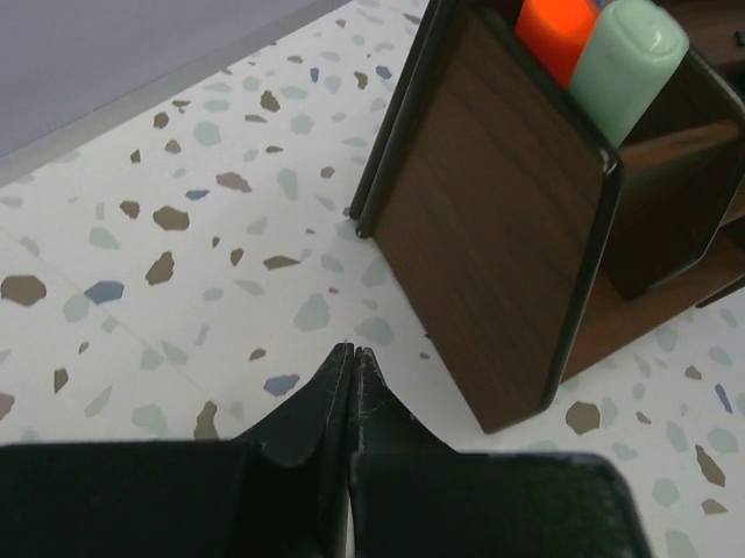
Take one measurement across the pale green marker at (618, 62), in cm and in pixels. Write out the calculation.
Actual size ~ 2.1 cm
Edges: (589, 41), (658, 92)
Size in pixels = sqrt((658 - 589)**2 + (92 - 41)**2) = 86 px
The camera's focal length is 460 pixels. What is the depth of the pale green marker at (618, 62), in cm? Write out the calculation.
Distance from the camera = focal length * actual size / size in pixels = 460 * 2.1 / 86 = 11.2 cm
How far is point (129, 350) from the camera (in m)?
0.20
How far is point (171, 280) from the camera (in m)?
0.22
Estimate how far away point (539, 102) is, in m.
0.13
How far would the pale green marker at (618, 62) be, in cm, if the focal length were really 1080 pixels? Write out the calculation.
Distance from the camera = focal length * actual size / size in pixels = 1080 * 2.1 / 86 = 26.4 cm
